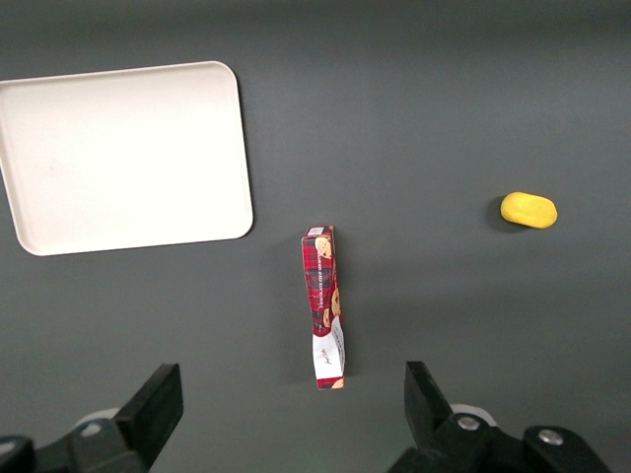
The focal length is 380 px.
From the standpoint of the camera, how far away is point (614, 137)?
59.1 centimetres

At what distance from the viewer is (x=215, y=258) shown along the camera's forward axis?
62.8 centimetres

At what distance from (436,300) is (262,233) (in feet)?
1.01

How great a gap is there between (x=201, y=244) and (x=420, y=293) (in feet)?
1.21

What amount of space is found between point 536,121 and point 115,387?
828 mm

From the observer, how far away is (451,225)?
2.019 ft

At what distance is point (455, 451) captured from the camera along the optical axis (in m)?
0.09

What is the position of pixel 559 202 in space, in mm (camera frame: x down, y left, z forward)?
(-63, -386, 608)

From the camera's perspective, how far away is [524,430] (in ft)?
2.22

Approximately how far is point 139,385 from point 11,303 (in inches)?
10.06

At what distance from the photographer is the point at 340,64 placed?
576 mm

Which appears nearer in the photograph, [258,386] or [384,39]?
[384,39]

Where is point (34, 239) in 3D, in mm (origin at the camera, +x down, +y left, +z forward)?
(-3, 467, 624)

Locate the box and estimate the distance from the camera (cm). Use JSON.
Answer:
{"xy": [324, 305], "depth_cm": 53.8}

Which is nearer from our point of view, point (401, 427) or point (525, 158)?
point (525, 158)

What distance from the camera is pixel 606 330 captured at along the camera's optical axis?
0.64 m

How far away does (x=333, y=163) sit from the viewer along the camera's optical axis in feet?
1.97

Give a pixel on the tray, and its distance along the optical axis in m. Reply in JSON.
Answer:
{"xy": [123, 153], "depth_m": 0.600}
